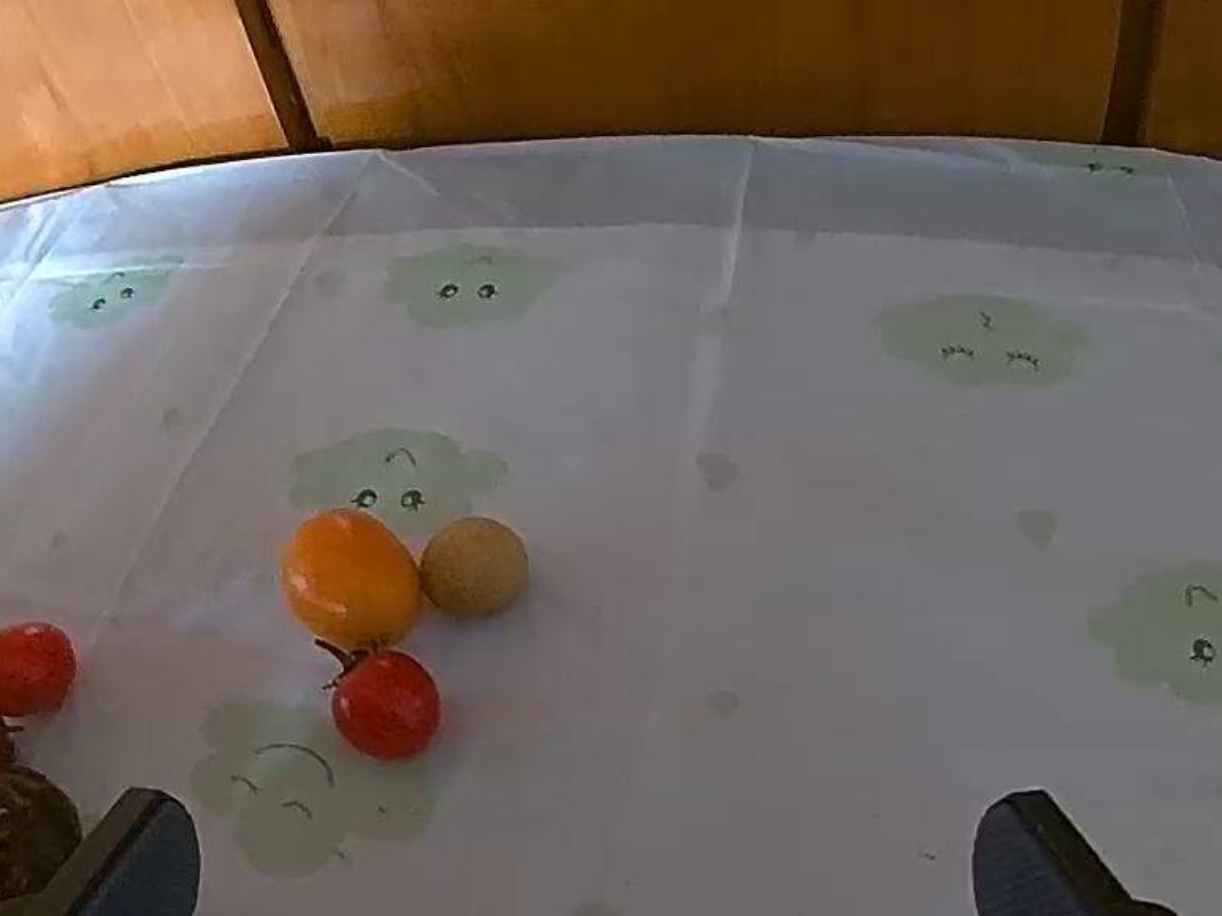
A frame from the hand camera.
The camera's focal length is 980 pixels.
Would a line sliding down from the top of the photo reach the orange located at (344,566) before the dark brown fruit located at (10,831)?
yes

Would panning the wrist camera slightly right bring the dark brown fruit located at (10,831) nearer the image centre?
no

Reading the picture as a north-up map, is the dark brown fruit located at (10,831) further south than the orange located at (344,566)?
yes

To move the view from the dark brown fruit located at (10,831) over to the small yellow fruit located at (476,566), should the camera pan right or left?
right

